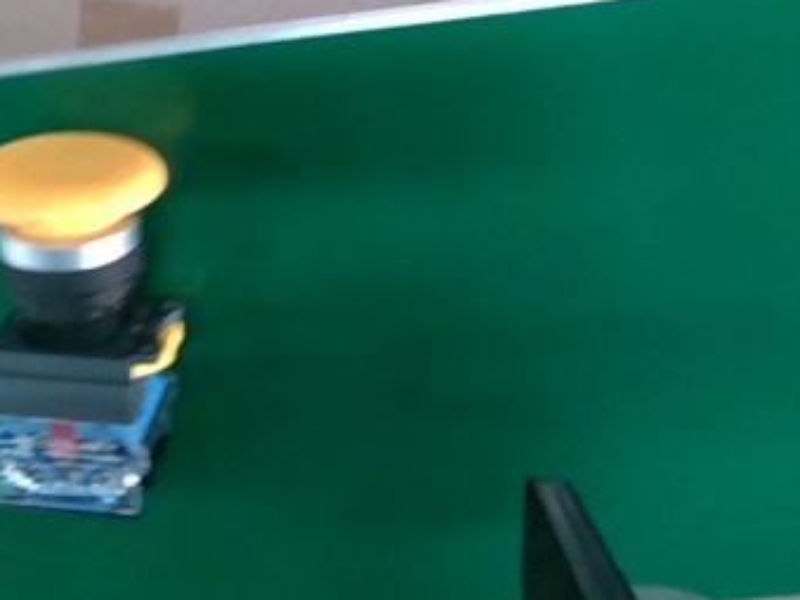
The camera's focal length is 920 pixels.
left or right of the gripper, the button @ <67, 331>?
Compared with the jaws, the button @ <67, 331> is off to the left.
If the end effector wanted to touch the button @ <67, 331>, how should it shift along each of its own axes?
The fingertips will meet the button @ <67, 331> after a gripper-frame move of 4.1 cm to the left, 2.4 cm up and 2.4 cm forward.
